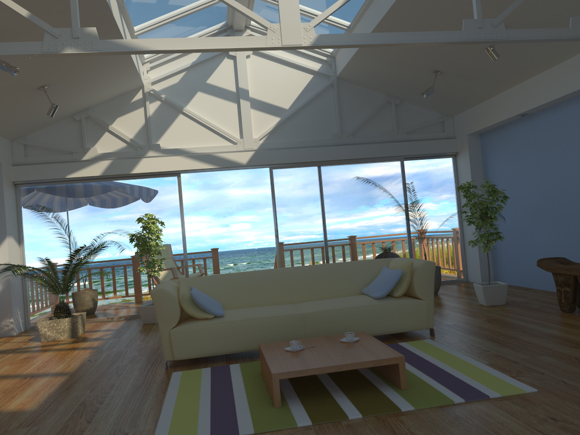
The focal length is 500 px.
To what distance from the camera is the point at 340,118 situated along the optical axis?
755 centimetres

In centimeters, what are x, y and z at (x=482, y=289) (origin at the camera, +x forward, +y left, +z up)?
(549, -210, -78)

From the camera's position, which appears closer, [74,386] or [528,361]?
[528,361]

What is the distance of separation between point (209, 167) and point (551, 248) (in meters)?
4.57

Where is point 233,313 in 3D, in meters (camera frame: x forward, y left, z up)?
(4.24, 0.48, -0.81)

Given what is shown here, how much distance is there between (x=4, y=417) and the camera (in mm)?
3159

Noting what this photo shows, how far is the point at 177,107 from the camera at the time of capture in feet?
23.6

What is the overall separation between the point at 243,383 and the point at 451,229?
5.27 m

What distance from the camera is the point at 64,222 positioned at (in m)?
6.91

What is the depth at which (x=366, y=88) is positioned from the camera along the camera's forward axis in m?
7.62

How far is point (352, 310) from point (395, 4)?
318 cm

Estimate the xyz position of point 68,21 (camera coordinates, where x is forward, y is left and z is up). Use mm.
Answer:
(4607, 2034, 1800)

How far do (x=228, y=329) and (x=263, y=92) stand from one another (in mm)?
4326

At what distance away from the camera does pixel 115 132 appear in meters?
7.04

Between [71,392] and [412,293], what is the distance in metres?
2.84

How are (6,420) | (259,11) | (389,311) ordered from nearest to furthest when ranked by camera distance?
(6,420), (389,311), (259,11)

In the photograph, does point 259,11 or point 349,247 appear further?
point 349,247

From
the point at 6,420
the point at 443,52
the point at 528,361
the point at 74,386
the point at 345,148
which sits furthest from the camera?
the point at 345,148

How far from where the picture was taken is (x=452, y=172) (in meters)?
7.81

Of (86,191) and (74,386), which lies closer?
(74,386)

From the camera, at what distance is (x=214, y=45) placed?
3284mm

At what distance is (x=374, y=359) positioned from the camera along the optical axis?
2.97 meters

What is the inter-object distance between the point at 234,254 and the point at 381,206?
6931 millimetres
